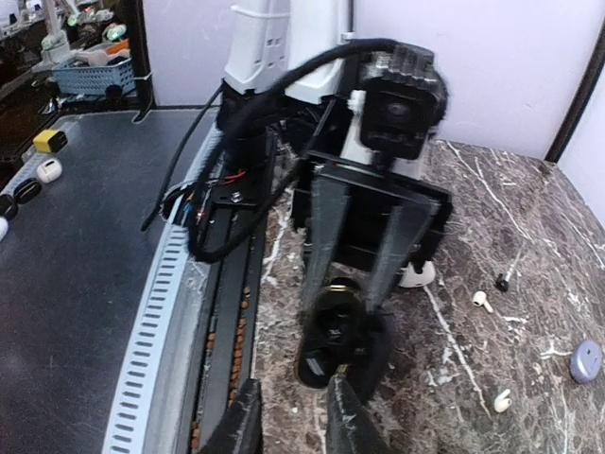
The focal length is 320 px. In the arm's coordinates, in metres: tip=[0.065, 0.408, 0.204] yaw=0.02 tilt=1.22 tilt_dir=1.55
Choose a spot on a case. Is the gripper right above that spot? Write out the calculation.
Case: at (331, 345)
Going straight down, the gripper lands at: (272, 448)
Gap right in the image ~ 0.019 m
Gap up in the image ~ 0.029 m
Image right, in the arm's axes = (cos(yaw), sin(yaw)) = (cos(0.02), sin(0.02)) = (1.000, 0.020)
Image up, in the arm's axes = (-sin(yaw), cos(yaw)) = (-0.020, 1.000)
Move = gap right * image right + gap up * image up = 0.019 * (1.000, 0.020) + 0.029 * (-0.020, 1.000) = (0.018, 0.029) m
Goal = tip + move = (0.065, 0.408) + (0.018, 0.029) = (0.083, 0.437) m
Length of the move = sqrt(0.018**2 + 0.029**2) = 0.034 m
Lined up (within 0.02 m)? 0.034 >= 0.02, so no
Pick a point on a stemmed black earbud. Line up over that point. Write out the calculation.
Stemmed black earbud: at (503, 280)
Going straight down, the gripper lands at: (272, 448)
Gap right in the image ~ 0.294 m
Gap up in the image ~ 0.176 m
Image right, in the arm's axes = (cos(yaw), sin(yaw)) = (cos(0.02), sin(0.02)) = (1.000, 0.020)
Image up, in the arm's axes = (-sin(yaw), cos(yaw)) = (-0.020, 1.000)
Move = gap right * image right + gap up * image up = 0.294 * (1.000, 0.020) + 0.176 * (-0.020, 1.000) = (0.290, 0.182) m
Goal = tip + move = (0.065, 0.408) + (0.290, 0.182) = (0.355, 0.590) m
Length of the move = sqrt(0.290**2 + 0.182**2) = 0.342 m
Lined up to begin with (within 0.02 m)? 0.342 >= 0.02, so no
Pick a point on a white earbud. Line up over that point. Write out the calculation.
White earbud: at (482, 301)
Going straight down, the gripper lands at: (272, 448)
Gap right in the image ~ 0.248 m
Gap up in the image ~ 0.148 m
Image right, in the arm's axes = (cos(yaw), sin(yaw)) = (cos(0.02), sin(0.02)) = (1.000, 0.020)
Image up, in the arm's axes = (-sin(yaw), cos(yaw)) = (-0.020, 1.000)
Move = gap right * image right + gap up * image up = 0.248 * (1.000, 0.020) + 0.148 * (-0.020, 1.000) = (0.245, 0.153) m
Goal = tip + move = (0.065, 0.408) + (0.245, 0.153) = (0.310, 0.561) m
Length of the move = sqrt(0.245**2 + 0.153**2) = 0.289 m
Lined up to begin with (within 0.02 m)? 0.289 >= 0.02, so no
